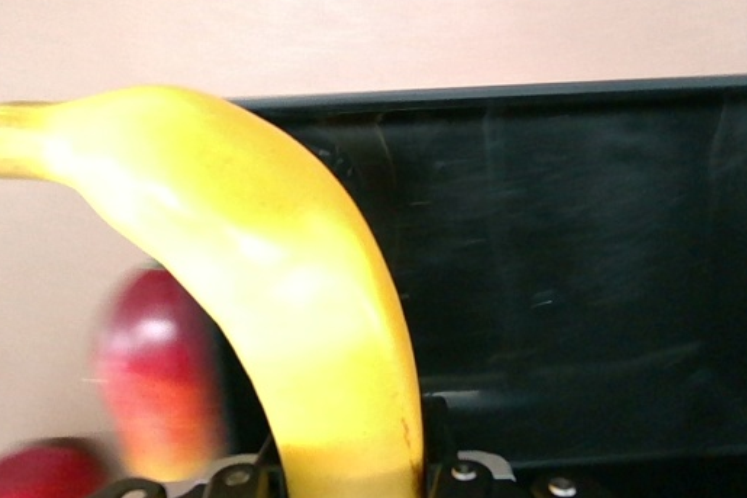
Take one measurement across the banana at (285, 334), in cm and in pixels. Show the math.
Physical size ≈ 10.5 cm
Endpoints: (89, 97), (421, 497)
Size in pixels = √((421 − 89)² + (497 − 97)²) = 520 px
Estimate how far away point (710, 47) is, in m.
0.290
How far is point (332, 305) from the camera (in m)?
0.102
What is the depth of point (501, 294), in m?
0.318
